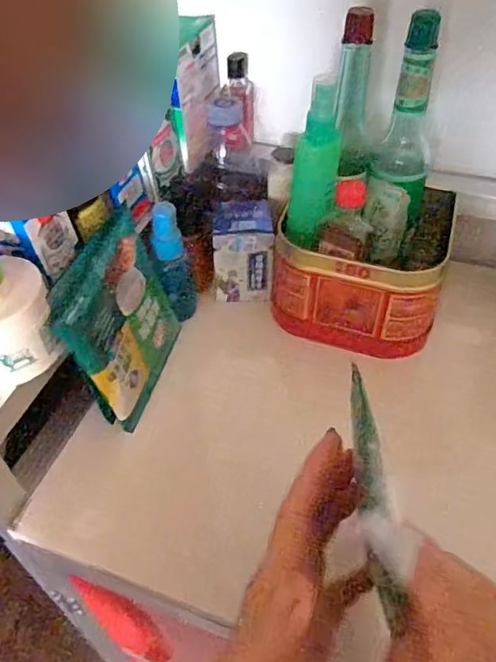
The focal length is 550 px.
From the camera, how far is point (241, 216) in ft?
1.579

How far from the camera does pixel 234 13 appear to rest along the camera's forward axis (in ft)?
1.994

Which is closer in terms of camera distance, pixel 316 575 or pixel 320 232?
pixel 316 575

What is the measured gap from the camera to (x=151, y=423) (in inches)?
23.04

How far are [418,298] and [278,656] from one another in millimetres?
292

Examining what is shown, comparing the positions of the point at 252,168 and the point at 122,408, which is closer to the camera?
the point at 122,408

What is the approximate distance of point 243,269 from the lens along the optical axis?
1.664 feet

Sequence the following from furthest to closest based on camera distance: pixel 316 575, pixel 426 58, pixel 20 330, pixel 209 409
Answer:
pixel 209 409 > pixel 426 58 > pixel 20 330 > pixel 316 575

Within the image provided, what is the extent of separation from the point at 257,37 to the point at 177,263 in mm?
316

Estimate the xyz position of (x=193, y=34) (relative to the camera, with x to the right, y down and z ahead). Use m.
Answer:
(-0.048, -0.259, 0.473)

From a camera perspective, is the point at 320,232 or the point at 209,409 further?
the point at 209,409

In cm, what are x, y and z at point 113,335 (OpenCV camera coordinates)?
(-10.0, 0.3, 41.0)

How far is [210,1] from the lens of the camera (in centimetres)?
59.7

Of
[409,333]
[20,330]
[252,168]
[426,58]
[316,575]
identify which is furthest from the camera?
[252,168]

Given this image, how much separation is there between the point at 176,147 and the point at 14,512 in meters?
0.329

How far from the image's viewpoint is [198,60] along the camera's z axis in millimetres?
482

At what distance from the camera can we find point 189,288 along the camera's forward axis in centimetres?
51.5

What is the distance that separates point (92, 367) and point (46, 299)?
0.065 m

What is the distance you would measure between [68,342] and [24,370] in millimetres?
33

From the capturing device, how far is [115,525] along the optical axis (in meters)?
0.551

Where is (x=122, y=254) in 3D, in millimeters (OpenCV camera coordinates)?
(-96, -58, 416)

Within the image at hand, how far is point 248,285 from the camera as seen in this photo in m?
0.523

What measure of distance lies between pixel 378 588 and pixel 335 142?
0.308 m
